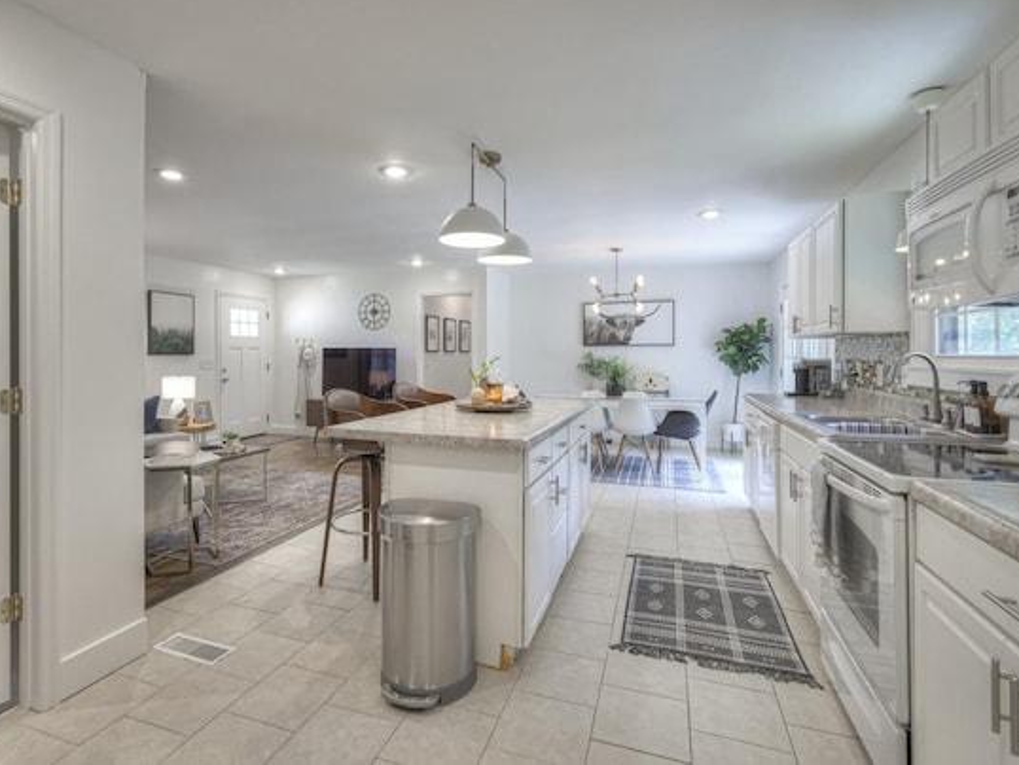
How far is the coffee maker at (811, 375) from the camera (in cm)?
421.1
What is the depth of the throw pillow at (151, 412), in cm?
535.5
